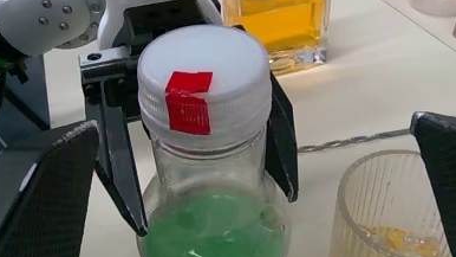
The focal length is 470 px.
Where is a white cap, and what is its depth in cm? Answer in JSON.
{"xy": [203, 75], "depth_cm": 12.4}
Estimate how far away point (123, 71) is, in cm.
19.9
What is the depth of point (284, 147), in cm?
19.9
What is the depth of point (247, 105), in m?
0.124
